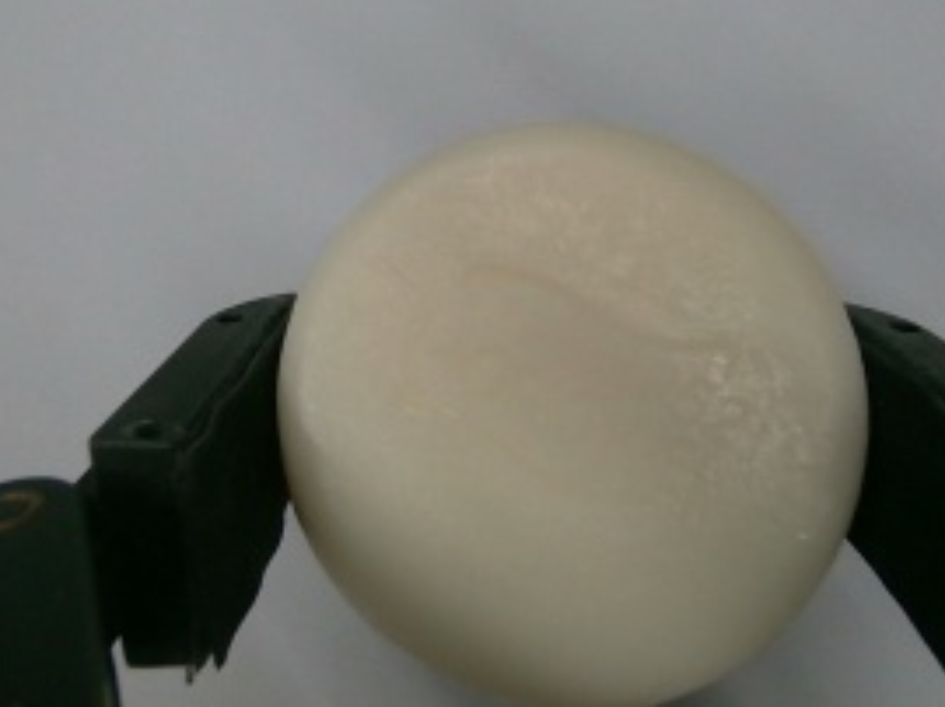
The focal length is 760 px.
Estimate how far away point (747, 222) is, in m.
0.08
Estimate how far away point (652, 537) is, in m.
0.07
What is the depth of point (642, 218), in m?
0.08
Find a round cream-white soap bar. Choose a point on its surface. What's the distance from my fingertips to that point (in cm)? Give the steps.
Where the fingertips would meet: at (538, 330), depth ≈ 11.2 cm
Round cream-white soap bar: at (575, 386), depth ≈ 7.2 cm
Forward = object depth − fingertip depth = 7.2 − 11.2 = -4.0 cm
Right of the fingertips ≈ 0.0 cm
Down from the fingertips ≈ 0.3 cm
Total distance = √(forward² + right² + down²) = √((-4.0)² + 0.0² + 0.3²) = 4.0 cm
